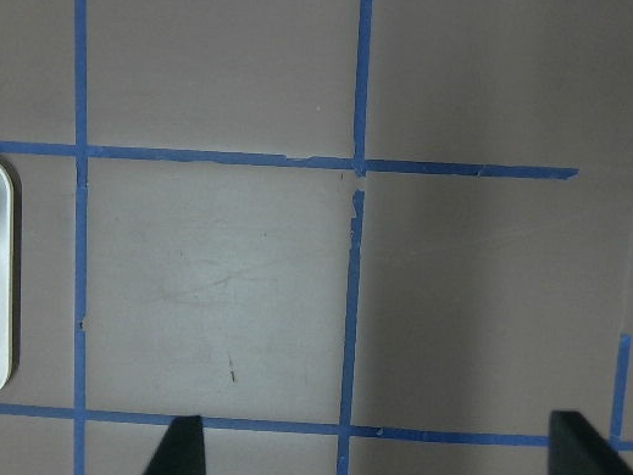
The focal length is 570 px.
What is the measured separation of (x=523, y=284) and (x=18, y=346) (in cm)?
45.3

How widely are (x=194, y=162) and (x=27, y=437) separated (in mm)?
300

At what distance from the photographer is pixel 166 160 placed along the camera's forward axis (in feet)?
1.605

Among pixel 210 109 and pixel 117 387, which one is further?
pixel 117 387

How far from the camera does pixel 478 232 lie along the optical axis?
0.485m

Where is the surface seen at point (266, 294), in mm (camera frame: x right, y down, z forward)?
(-44, 50, 501)

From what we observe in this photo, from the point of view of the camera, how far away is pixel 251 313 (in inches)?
19.85

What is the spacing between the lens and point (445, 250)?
488 millimetres

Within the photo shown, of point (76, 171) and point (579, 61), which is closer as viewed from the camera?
point (579, 61)

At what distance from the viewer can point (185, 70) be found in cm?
47.7

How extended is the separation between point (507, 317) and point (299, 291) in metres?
0.184

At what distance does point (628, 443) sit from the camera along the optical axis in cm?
50.5

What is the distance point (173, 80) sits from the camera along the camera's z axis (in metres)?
0.479

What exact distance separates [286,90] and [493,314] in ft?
0.867

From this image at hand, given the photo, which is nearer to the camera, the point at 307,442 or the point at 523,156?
the point at 523,156

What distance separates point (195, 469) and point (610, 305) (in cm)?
45.1

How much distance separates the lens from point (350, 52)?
0.469 metres

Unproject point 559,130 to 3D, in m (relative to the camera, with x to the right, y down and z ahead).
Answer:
(0.204, -0.090, 0.470)

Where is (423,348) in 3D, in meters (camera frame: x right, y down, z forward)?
(0.095, 0.099, 0.501)

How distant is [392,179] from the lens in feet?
1.582
